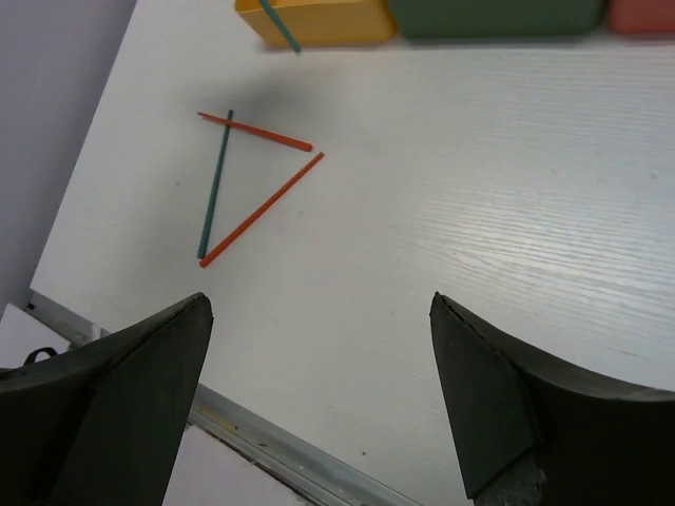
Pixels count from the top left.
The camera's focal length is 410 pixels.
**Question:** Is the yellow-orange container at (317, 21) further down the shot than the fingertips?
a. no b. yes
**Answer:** a.

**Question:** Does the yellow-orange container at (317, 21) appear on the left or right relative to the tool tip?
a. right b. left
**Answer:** b.

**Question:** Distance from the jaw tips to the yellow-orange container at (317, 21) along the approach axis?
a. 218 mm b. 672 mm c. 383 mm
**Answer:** c.

